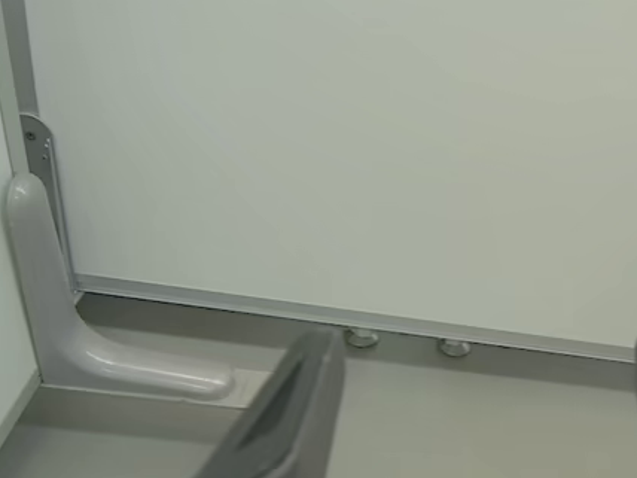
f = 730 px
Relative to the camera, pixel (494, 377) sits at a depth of 78.6 centimeters.
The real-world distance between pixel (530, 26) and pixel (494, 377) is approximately 38.9 centimeters.
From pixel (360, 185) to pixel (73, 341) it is 27.1 centimeters.
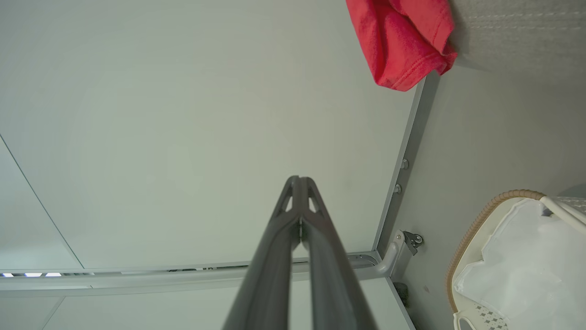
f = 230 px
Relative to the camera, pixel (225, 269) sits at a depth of 82.9 centimeters.
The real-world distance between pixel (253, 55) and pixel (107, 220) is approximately 72.1 centimeters.
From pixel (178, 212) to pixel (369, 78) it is 72.9 centimeters.
